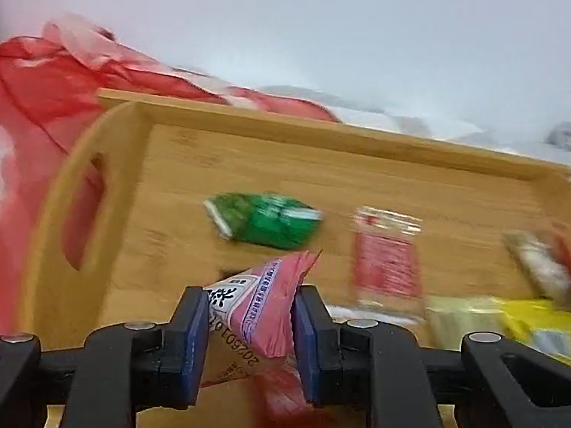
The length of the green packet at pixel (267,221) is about 0.064 m.
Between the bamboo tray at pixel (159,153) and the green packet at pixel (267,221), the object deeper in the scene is the bamboo tray.
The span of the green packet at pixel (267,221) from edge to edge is 0.028 m.
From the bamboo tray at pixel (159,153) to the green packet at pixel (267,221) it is 0.106 m.
